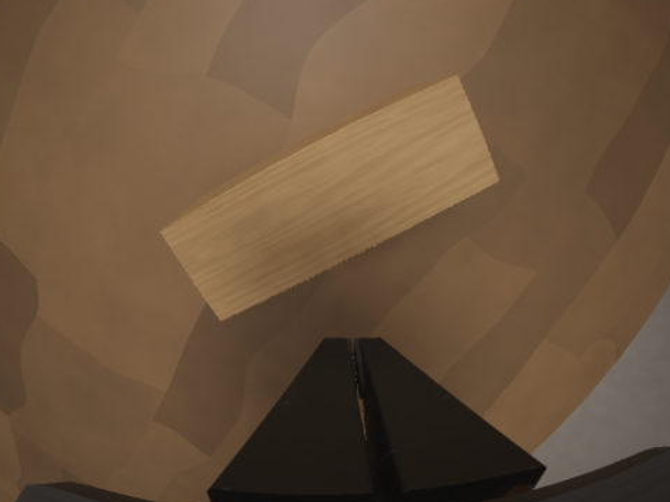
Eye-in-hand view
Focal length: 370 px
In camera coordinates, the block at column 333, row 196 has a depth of 11.2 centimetres.
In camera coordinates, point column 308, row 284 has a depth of 18.1 centimetres.
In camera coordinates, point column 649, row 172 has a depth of 17.4 centimetres.
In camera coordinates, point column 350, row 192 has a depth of 11.2 centimetres.
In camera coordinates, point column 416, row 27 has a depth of 14.2 centimetres.
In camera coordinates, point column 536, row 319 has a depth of 20.2 centimetres.
